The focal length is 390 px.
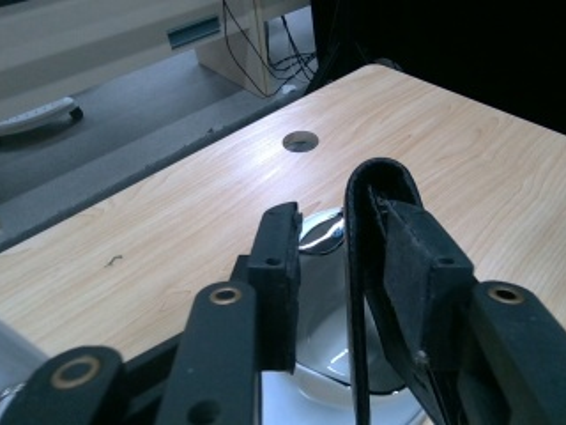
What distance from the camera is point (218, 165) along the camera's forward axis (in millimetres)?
501

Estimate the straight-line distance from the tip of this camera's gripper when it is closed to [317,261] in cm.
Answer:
13.6

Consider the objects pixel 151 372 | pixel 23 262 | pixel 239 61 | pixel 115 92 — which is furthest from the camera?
pixel 115 92

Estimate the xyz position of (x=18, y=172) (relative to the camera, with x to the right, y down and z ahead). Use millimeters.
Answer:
(-1013, -153, 1523)

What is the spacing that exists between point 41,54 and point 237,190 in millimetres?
1042

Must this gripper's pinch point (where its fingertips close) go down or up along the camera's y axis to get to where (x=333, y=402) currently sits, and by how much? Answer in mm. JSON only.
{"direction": "down", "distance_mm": 111}

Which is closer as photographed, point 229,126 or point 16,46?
point 16,46

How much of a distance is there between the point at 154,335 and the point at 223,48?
1665 millimetres

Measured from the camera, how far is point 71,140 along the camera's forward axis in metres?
1.64

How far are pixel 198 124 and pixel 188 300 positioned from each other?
1.38 metres

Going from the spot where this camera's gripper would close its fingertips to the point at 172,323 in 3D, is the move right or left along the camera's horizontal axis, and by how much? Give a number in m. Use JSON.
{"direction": "left", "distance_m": 0.114}

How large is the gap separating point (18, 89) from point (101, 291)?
3.557 feet

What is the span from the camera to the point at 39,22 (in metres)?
1.11

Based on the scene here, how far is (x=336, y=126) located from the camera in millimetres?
536

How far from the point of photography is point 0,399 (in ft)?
0.38

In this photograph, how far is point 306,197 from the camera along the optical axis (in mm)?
444

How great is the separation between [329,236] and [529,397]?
0.20 m

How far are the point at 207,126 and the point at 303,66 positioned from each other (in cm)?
59.6

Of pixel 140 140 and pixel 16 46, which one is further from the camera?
pixel 140 140

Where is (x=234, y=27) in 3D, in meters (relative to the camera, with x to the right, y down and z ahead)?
(-0.185, -0.711, 1.484)

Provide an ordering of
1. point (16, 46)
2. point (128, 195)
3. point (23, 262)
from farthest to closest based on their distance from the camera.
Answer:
point (16, 46)
point (128, 195)
point (23, 262)

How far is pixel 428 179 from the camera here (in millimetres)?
445

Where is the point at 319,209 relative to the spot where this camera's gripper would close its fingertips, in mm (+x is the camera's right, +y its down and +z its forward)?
(25, -11, 316)

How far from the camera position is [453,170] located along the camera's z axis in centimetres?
45.2

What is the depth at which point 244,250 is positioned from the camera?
15.64 inches

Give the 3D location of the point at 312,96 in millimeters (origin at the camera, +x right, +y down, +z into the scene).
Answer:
(46, -182, 600)

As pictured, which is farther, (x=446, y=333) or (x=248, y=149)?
(x=248, y=149)
